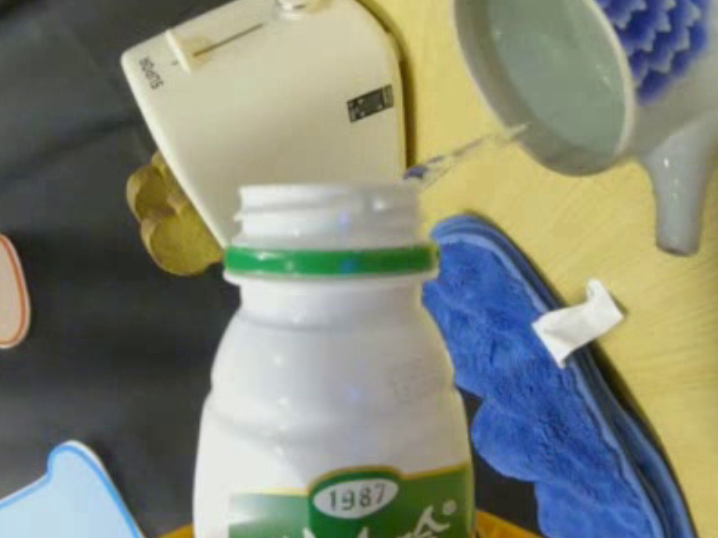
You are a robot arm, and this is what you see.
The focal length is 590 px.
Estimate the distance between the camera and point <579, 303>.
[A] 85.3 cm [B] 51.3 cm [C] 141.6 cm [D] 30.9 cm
[D]
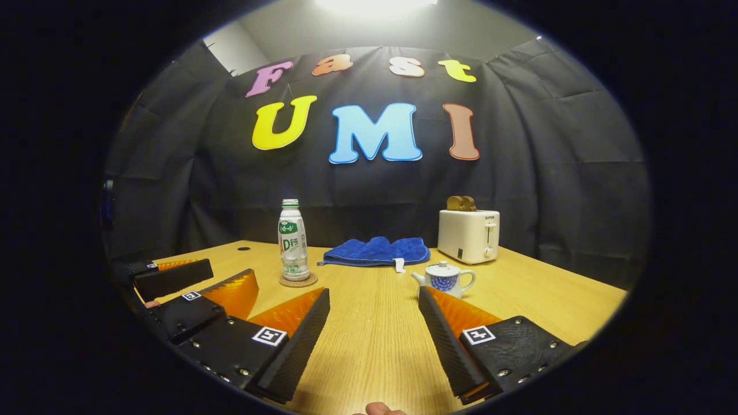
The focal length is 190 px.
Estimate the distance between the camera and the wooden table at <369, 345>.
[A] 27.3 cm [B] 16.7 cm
[B]
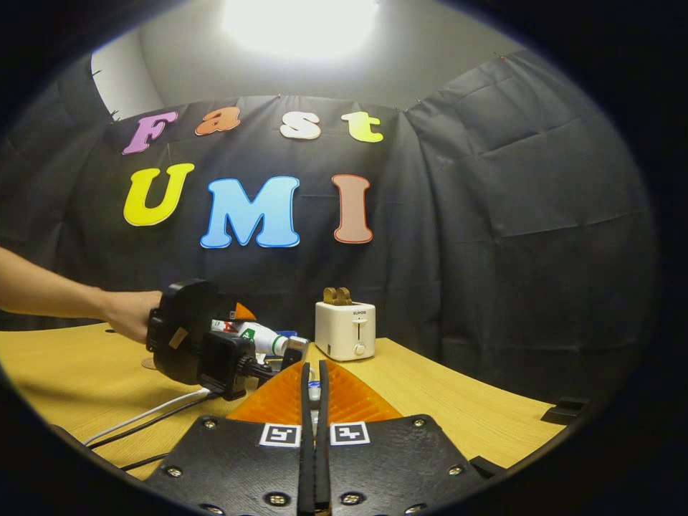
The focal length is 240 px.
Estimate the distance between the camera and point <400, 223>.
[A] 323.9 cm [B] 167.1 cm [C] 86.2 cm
[C]
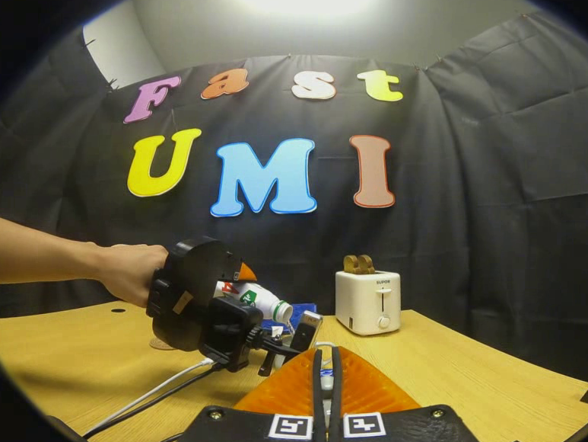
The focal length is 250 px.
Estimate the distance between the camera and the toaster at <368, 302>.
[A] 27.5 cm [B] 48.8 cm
[B]
